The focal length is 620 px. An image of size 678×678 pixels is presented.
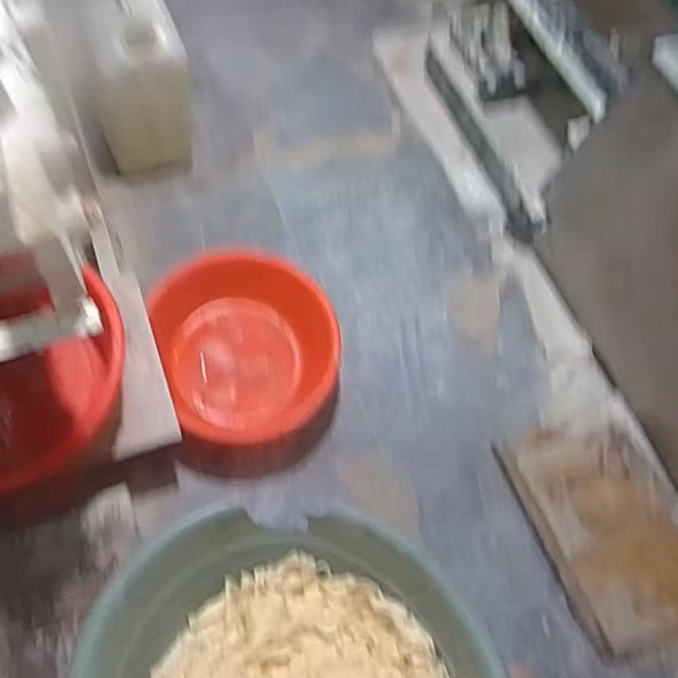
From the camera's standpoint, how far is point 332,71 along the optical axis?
6.358 feet

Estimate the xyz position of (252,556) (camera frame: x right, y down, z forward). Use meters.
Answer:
(-0.127, 0.290, 0.856)

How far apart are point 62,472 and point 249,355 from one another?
1.672 ft

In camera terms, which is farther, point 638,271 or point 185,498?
point 638,271

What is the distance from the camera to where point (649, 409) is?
1.59 m

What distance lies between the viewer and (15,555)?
3.663 ft

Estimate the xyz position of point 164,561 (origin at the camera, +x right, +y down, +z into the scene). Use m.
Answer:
(-0.226, 0.277, 0.776)

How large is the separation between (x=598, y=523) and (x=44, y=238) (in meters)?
1.35

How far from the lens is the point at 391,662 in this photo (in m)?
0.79

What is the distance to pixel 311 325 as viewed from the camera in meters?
1.41

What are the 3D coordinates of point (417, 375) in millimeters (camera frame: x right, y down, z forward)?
(173, 82, 1610)

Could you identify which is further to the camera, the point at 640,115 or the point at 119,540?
the point at 640,115

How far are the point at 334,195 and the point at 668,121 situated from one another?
0.78 metres

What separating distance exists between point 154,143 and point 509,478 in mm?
1160

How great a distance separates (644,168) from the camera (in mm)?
1414

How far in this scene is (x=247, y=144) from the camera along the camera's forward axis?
1726mm

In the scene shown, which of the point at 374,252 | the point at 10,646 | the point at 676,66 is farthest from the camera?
the point at 374,252

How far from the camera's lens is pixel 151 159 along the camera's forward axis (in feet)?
5.05

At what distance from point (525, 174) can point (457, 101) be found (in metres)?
0.34

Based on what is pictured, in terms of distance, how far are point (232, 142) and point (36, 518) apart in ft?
3.65

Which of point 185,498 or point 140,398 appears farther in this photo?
point 185,498

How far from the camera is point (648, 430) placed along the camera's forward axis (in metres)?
1.60

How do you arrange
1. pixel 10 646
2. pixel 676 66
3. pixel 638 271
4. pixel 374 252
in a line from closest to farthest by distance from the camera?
pixel 10 646, pixel 676 66, pixel 638 271, pixel 374 252
